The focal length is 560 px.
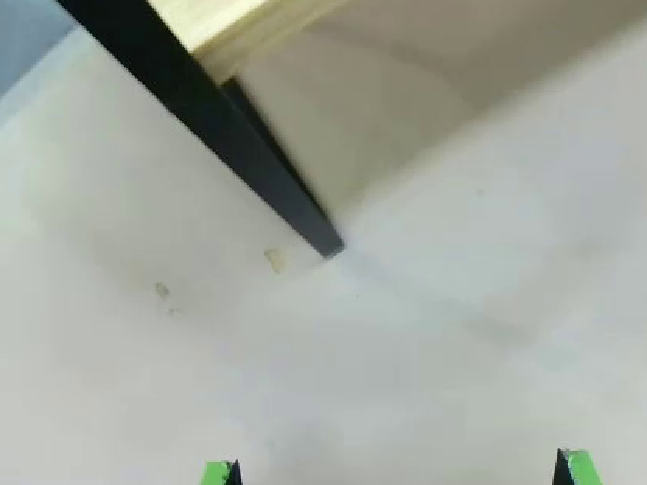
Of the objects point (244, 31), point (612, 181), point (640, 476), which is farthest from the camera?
point (612, 181)

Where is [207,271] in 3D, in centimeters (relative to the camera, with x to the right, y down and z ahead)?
(-5.6, 1.3, 26.9)

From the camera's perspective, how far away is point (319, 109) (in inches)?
10.88

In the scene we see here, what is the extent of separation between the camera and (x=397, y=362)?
23.9 cm

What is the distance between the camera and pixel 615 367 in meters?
0.22

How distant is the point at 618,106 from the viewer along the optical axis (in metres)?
0.24

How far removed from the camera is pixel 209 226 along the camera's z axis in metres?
0.28

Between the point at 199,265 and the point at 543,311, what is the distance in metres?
0.16

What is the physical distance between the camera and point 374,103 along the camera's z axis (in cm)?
27.0

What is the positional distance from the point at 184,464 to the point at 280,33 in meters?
0.21

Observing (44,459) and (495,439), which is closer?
(495,439)

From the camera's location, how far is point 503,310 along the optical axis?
0.767ft

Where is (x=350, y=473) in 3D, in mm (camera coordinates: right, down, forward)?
(11, 100, 232)

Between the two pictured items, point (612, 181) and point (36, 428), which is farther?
point (36, 428)

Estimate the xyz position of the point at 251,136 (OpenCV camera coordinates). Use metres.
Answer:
(-0.018, -0.026, 0.136)

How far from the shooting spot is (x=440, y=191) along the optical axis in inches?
9.94

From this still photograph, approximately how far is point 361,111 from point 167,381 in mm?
161

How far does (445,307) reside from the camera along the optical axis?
0.24 meters

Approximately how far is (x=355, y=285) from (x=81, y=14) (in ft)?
0.62

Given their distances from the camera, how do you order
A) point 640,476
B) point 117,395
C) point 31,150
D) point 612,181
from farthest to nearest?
point 31,150 → point 117,395 → point 612,181 → point 640,476

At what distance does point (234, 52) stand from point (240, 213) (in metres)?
0.17

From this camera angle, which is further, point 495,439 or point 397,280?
point 397,280

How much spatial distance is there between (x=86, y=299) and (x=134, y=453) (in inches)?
3.32
